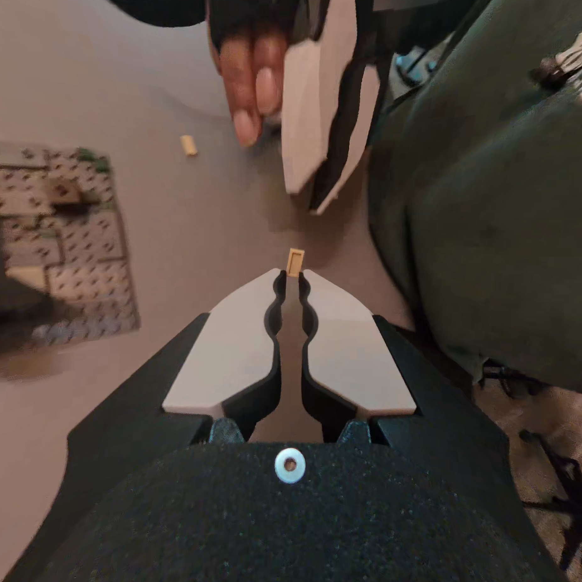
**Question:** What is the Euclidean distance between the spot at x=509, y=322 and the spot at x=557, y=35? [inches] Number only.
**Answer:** 7.9

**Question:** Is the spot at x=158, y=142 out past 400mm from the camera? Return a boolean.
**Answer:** false

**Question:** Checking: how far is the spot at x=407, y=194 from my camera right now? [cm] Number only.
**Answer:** 25.0

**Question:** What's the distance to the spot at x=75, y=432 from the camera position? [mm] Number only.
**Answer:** 143

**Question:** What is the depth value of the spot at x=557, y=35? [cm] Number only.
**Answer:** 16.7

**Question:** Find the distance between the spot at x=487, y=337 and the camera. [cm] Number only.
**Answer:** 22.1

